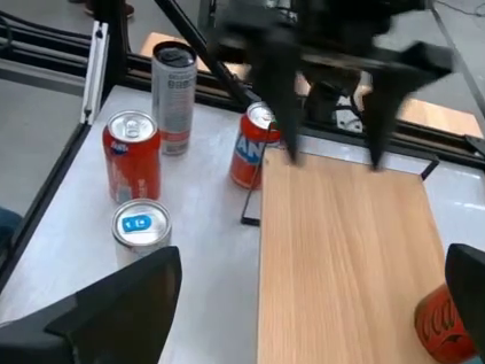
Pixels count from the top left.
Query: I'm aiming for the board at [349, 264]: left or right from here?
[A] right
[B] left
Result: [A] right
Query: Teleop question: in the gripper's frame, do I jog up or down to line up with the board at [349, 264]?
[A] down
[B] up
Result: [A] down
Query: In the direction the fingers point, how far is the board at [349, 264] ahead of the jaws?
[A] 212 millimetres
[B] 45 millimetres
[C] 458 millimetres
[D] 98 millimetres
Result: [A] 212 millimetres
